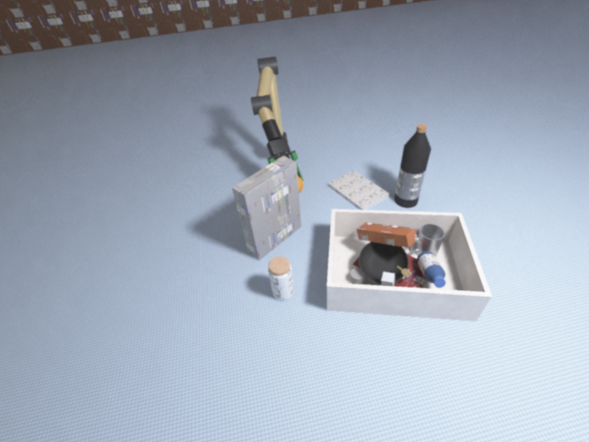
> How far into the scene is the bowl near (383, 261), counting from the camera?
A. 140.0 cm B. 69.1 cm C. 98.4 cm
C
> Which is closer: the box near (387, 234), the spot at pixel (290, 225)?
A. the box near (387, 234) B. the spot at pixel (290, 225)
A
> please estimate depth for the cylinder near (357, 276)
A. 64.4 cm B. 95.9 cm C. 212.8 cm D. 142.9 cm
B
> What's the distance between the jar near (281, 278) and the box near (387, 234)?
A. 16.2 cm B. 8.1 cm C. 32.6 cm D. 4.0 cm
C
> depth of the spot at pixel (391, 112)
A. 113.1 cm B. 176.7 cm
B
